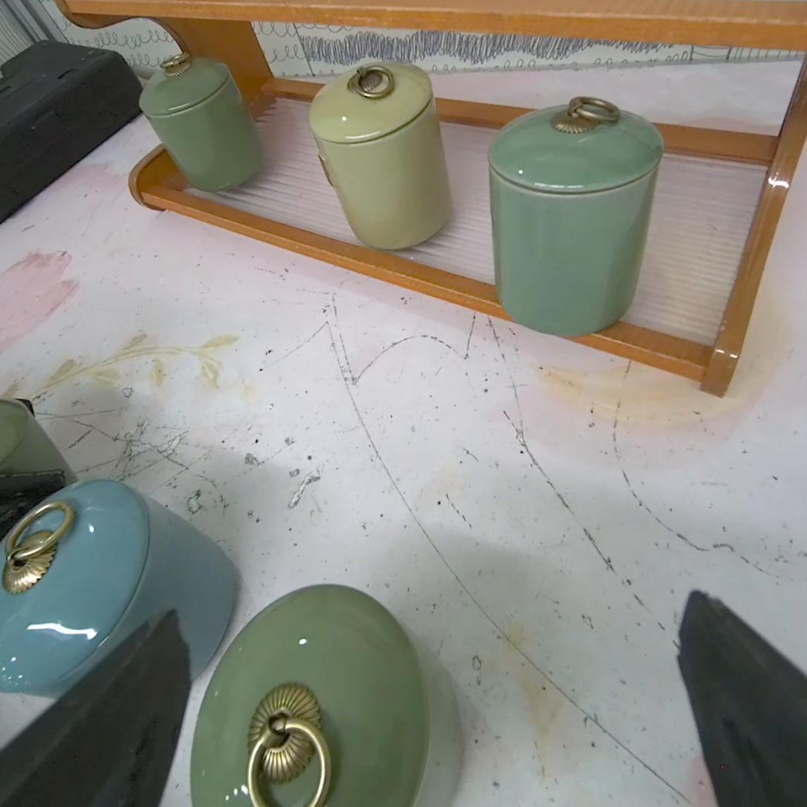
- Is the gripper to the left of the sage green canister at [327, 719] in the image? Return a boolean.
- False
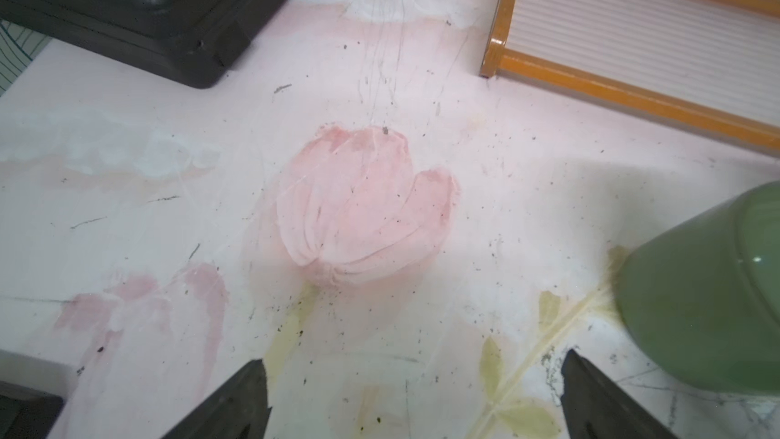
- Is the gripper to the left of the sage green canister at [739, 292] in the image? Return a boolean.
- True
